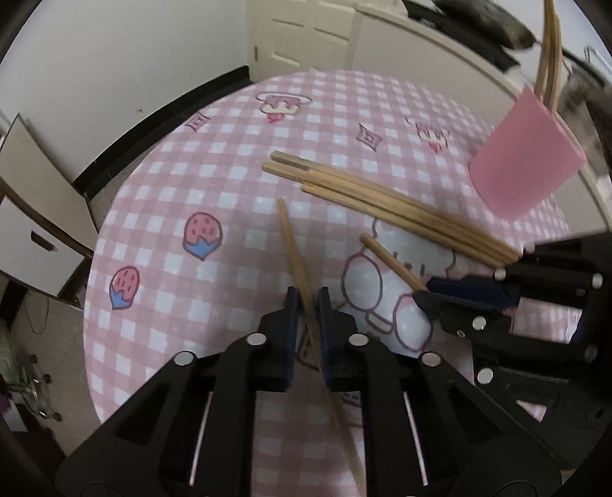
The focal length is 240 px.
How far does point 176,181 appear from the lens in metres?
0.150

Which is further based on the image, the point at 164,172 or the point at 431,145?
the point at 431,145

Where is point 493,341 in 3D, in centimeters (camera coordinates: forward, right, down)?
(7.0, 7.9, 4.5)

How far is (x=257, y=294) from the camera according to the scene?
124mm

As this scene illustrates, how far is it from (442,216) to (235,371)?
0.534 feet

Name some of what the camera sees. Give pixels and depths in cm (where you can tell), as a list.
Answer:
- pink checked tablecloth [237, 161]: 16.1 cm
- lone wooden chopstick [292, 244]: 13.7 cm
- pink cup [524, 172]
- dark pan [477, 23]

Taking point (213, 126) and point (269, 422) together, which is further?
point (213, 126)

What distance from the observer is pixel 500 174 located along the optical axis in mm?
146

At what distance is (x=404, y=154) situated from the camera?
18.2 cm

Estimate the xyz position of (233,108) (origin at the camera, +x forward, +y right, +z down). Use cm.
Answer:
(18.9, -6.9, -11.9)

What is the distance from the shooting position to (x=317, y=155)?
0.558 feet

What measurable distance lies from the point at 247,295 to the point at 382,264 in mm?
81

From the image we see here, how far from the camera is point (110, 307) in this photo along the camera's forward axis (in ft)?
0.353

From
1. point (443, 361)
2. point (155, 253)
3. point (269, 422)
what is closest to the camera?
point (443, 361)

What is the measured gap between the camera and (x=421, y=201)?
16.2 centimetres

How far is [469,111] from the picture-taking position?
0.809ft

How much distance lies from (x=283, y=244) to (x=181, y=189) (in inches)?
3.32

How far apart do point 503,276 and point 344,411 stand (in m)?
0.112
